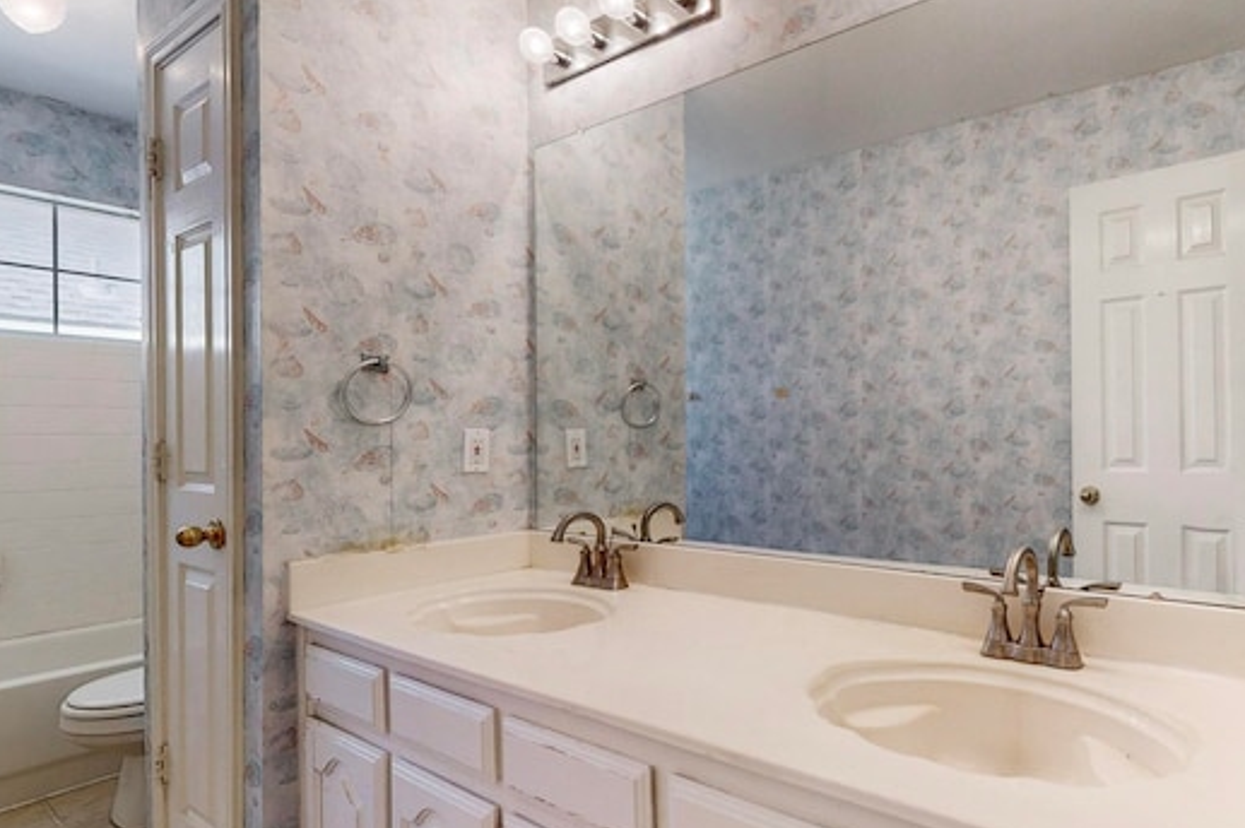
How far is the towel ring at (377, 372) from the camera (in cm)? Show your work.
Endpoints: (335, 391), (414, 391)
Physical size ≈ 18.3 cm
Size in pixels = 414 - 335 = 79 px
Focal length ≈ 750 px
Distance = focal length · physical size / size in pixels = 750 · 18.3 / 79 = 173.7 cm
